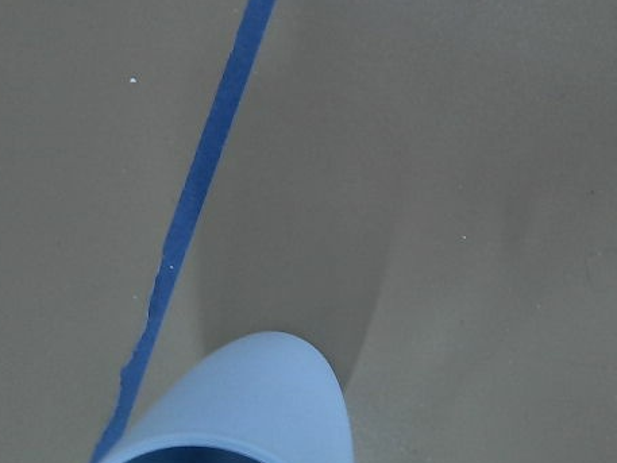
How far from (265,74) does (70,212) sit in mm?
100

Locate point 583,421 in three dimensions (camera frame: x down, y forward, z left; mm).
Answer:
(78, 257, -113)

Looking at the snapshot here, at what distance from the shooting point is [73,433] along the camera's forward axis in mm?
284

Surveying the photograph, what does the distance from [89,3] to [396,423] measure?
0.696 ft

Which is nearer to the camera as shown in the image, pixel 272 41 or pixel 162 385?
pixel 272 41

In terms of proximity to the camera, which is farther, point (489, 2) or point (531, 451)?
point (531, 451)

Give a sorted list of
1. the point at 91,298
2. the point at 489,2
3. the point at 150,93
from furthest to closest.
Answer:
the point at 91,298, the point at 150,93, the point at 489,2

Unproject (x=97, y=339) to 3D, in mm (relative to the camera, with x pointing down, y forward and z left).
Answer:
(46, 273, 91)

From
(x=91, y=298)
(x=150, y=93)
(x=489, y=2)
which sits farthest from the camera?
(x=91, y=298)

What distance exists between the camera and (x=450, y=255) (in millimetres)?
249

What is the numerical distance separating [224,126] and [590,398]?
18.5 cm

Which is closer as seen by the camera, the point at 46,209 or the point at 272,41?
the point at 272,41

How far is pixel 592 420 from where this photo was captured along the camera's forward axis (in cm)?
25.6

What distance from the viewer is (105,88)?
0.251m

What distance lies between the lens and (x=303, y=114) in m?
0.244

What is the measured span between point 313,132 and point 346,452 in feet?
0.389

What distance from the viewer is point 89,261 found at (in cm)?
26.7

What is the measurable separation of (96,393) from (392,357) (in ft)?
0.426

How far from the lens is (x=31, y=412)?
285mm

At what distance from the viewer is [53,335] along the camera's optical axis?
27.6cm

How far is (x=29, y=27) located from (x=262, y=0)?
0.314 ft

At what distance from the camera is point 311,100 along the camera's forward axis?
243mm

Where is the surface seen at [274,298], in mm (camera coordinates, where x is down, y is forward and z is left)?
(28, 261, 14)
